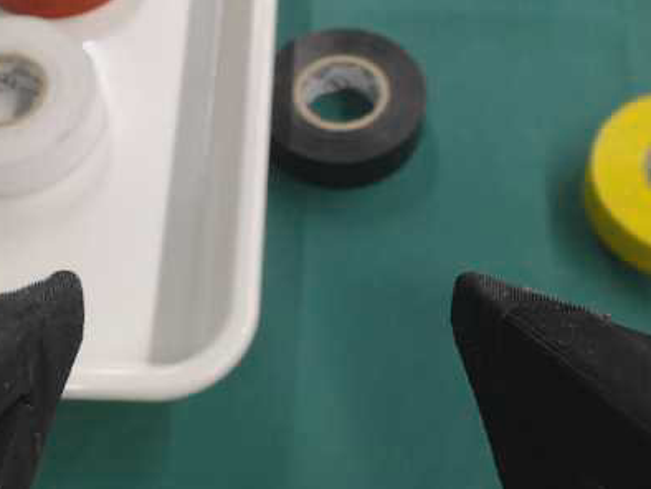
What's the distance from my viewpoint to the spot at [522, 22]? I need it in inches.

18.0

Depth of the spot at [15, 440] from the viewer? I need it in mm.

136

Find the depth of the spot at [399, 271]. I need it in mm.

396

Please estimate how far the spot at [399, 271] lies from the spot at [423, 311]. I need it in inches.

0.7

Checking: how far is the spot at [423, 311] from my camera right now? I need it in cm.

38.8

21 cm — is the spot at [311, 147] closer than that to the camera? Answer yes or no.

no

